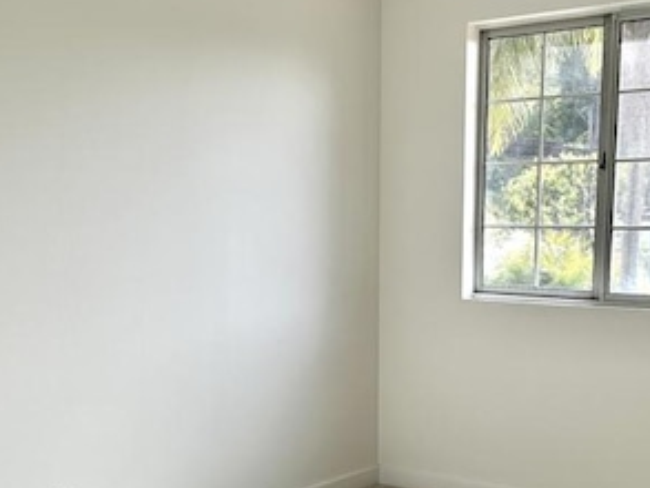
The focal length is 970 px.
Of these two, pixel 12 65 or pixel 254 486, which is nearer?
pixel 12 65

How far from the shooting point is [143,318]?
11.3ft

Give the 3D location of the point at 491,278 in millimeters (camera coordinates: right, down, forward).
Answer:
(742, 156, 4321)

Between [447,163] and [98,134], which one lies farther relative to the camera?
[447,163]

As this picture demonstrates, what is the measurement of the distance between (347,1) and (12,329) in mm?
2143

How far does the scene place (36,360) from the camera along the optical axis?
3087 millimetres

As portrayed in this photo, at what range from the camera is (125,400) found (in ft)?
11.0

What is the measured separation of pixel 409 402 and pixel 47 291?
196cm

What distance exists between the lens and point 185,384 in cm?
359

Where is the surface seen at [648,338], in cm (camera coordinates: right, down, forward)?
(127, 37, 378)

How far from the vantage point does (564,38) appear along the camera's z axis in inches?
161

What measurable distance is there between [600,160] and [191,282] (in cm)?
171

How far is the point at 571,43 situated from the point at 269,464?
2.14 metres

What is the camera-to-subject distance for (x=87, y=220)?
324cm

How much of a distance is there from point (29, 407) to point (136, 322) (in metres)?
0.50

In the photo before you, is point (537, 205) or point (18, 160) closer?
point (18, 160)

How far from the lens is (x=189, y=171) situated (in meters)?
3.60

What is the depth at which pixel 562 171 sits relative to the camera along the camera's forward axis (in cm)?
409

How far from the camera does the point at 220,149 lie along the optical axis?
12.2ft

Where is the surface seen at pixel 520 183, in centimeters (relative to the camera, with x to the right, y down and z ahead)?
(84, -26, 421)

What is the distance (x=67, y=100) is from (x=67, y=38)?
7.7 inches
